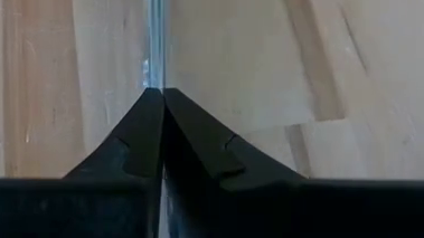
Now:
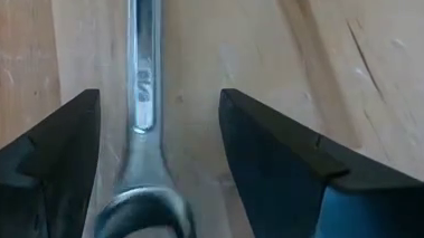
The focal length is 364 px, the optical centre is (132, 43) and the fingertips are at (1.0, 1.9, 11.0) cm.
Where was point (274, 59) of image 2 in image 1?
[270, 39]
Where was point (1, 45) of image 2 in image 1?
[24, 19]
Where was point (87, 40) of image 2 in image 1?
[102, 16]
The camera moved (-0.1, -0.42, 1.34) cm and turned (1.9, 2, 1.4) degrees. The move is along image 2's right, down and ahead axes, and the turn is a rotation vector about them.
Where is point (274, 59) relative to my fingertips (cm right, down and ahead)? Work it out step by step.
Same point in image 1: (270, 39)
Lens distortion: small
With the camera's turn undone = (270, 39) rotated by (-1.9, -2, -1.4) degrees = (256, 48)
Disparity in x = 256 - 274 = -18 px
Pixels from centre = 256 - 132 = 124 px
Depth = (focal length * move right - pixels from centre * move ahead) / disparity = (364 * (-0.1) - 124 * 1.34) / (-18) = (-36.4 - 166.16) / (-18) = -202.56 / (-18) = 11.3 cm
Right of the camera = (x - centre x) * depth / focal length = (274 - 132) * 11.3 / 364 = 4.4 cm
Down from the camera = (y - centre y) * depth / focal length = (59 - 43) * 11.3 / 364 = 0.5 cm
Offset = (right, down, depth) - fingertips = (4.4, 0.5, 11.3) - (1.0, 1.9, 11.0) = (3.4, -1.4, 0.3) cm
Is that point where the fingertips would close? maybe
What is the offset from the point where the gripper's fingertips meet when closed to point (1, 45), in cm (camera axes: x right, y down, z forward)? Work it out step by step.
Same point in image 1: (24, 19)
Lens distortion: small
With the camera's turn undone = (24, 19) rotated by (-1.9, -2, -1.4) degrees = (10, 34)
Disparity in y = 34 - 45 = -11 px
Pixels from centre = 34 - 43 = -9 px
Depth = (focal length * move down - pixels from centre * move ahead) / disparity = (364 * (-0.42) - (-9) * 1.34) / (-11) = (-152.88 - (-12.06)) / (-11) = -140.82 / (-11) = 12.8 cm
Right of the camera = (x - centre x) * depth / focal length = (1 - 132) * 12.8 / 364 = -4.6 cm
Down from the camera = (y - centre y) * depth / focal length = (45 - 43) * 12.8 / 364 = 0.1 cm
Offset = (right, down, depth) - fingertips = (-4.6, 0.1, 12.8) - (1.0, 1.9, 11.0) = (-5.6, -1.8, 1.8) cm
Is that point where the fingertips would close? no
